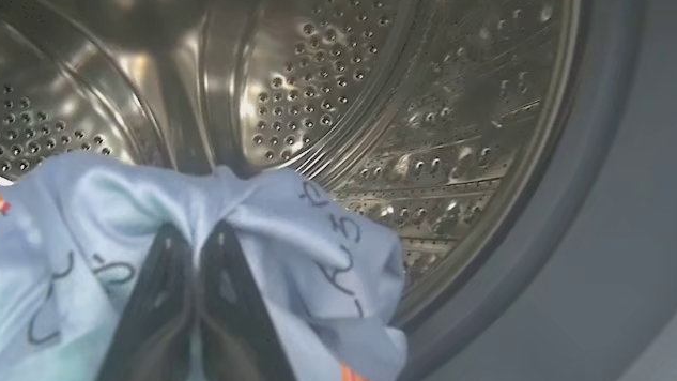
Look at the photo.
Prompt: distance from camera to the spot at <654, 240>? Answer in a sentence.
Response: Relative to the camera, the spot at <654, 240> sits at a depth of 16.2 cm.

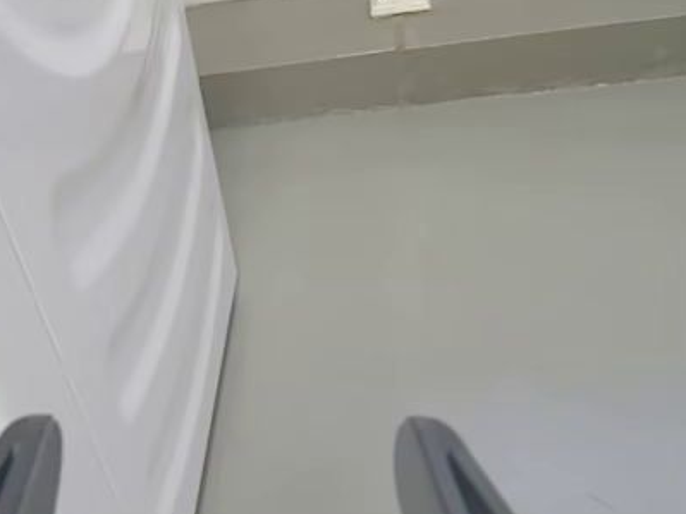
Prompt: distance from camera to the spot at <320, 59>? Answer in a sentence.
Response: Relative to the camera, the spot at <320, 59> sits at a depth of 102.5 cm.

